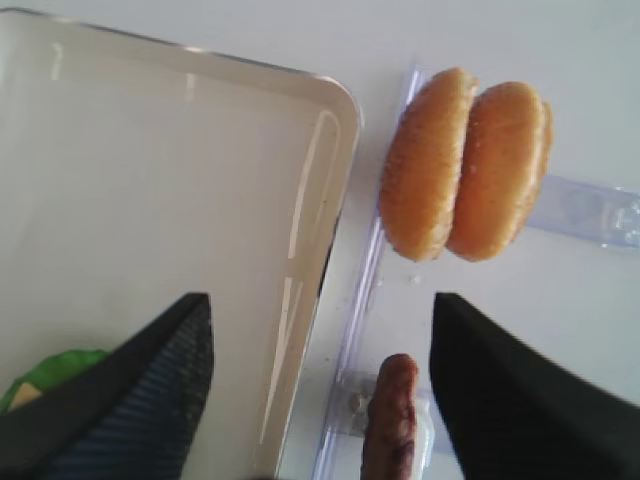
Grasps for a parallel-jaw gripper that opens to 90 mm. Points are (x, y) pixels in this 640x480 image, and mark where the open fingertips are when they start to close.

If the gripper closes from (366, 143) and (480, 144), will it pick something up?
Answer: Yes

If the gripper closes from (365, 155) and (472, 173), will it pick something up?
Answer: Yes

